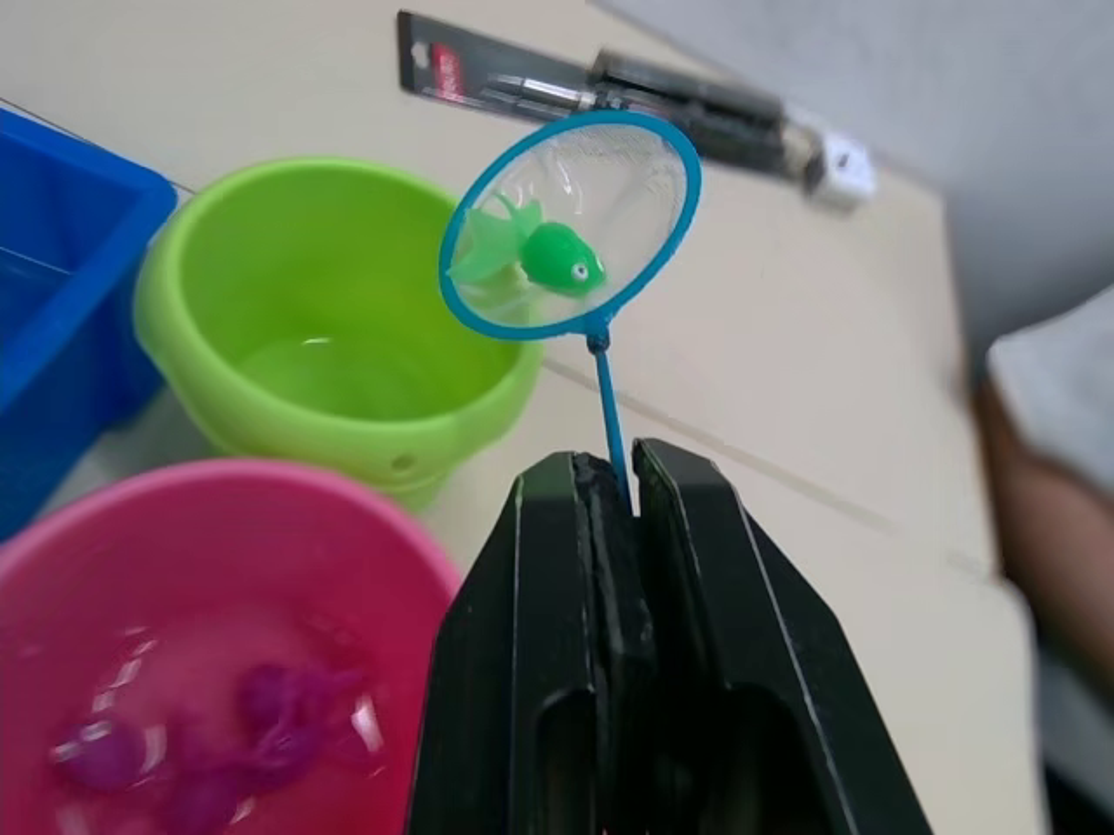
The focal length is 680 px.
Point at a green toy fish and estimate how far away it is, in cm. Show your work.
Position in the image: (550, 253)
Opposite edges: (527, 275), (536, 200)
Size in the image = √((536 − 527)² + (275 − 200)²) = 76 px
Real size ≈ 2.1 cm
Depth = focal length × real size / size in the image = 680 × 2.1 / 76 = 18.8 cm
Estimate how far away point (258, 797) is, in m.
0.190
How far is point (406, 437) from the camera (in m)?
0.186
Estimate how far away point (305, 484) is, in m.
0.174
